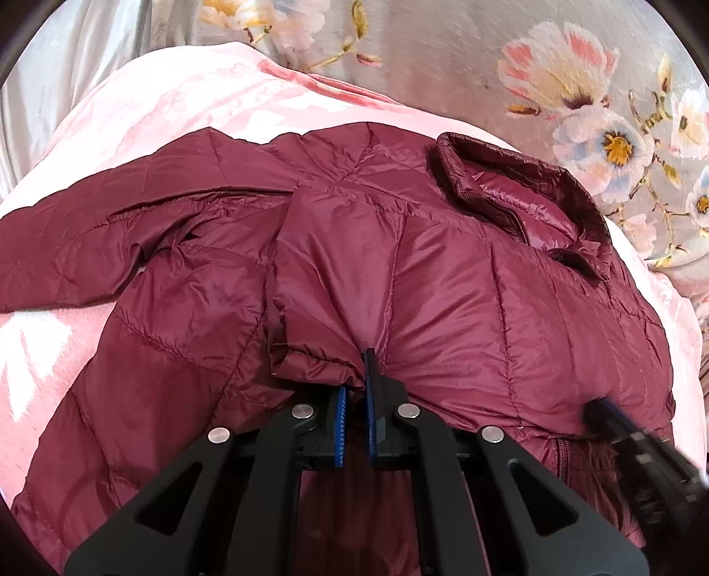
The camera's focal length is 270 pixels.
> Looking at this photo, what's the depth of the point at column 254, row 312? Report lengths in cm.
11.3 cm.
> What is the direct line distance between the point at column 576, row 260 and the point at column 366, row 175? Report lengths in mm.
213 mm.
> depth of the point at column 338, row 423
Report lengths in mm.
78 mm.
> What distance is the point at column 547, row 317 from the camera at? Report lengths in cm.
15.0 cm.
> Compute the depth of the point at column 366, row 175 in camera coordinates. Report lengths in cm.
21.0 cm.
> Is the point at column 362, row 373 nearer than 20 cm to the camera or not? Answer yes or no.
Yes.
